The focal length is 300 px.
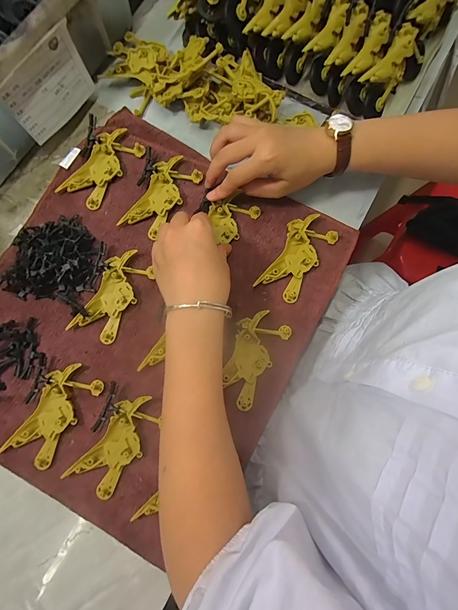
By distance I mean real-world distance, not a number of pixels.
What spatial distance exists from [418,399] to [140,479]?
0.256 meters

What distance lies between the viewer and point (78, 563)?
0.280m

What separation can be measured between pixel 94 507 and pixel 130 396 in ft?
0.350

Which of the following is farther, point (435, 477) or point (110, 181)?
point (110, 181)

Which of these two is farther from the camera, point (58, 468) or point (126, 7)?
point (126, 7)

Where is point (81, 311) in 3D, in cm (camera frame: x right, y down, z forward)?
(-15.4, 0.6, 30.9)

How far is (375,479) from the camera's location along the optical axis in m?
0.169

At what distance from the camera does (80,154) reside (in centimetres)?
34.9

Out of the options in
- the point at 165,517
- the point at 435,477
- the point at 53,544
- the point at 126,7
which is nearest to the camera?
the point at 435,477

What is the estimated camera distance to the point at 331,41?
346 millimetres

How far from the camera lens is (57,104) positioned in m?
0.337

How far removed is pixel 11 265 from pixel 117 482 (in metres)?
0.249

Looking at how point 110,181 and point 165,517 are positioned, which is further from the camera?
point 110,181

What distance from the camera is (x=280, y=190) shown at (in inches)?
12.47

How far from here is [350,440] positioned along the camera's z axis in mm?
201

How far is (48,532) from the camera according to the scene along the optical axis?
0.948ft

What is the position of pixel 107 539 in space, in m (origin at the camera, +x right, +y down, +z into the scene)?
(-0.116, 0.226, 0.286)

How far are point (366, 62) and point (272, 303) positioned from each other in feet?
0.967

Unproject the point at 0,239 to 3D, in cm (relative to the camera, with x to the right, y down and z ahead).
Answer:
(-26.2, -7.5, 34.0)

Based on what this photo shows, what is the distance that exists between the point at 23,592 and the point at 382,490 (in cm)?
34.1

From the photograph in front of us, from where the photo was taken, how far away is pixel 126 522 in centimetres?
28.3

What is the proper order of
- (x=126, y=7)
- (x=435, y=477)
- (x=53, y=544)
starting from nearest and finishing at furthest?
(x=435, y=477), (x=53, y=544), (x=126, y=7)

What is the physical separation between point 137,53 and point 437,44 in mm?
390
